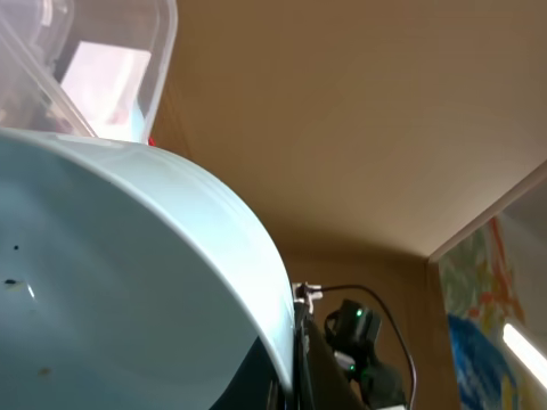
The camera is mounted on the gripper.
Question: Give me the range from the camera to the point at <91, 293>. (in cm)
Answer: 13 cm.

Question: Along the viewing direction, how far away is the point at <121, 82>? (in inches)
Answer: 12 in.

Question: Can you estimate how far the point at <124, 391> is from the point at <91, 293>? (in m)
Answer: 0.04 m.

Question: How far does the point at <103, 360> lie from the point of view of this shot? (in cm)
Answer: 13 cm.

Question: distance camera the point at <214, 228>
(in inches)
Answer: 3 in.

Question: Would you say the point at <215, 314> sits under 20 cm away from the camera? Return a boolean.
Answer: True

